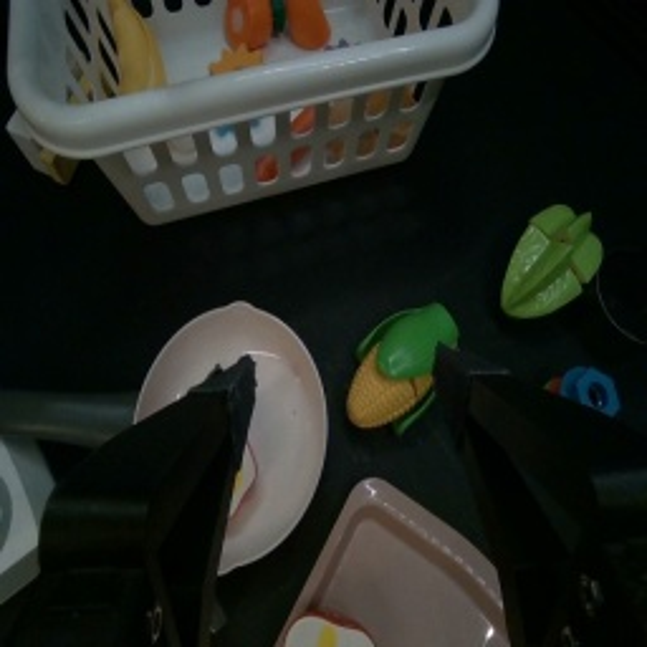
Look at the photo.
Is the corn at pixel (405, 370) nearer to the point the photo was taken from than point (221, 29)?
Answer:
yes
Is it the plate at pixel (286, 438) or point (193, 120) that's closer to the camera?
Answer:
Looks like point (193, 120).
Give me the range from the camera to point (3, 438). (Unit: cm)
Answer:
Depth: 24.2 cm.
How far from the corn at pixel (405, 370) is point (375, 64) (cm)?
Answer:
13.6 cm or so.
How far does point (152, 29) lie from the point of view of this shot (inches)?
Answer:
Somewhere near 14.1 in.
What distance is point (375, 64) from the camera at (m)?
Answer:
0.225 m, roughly.
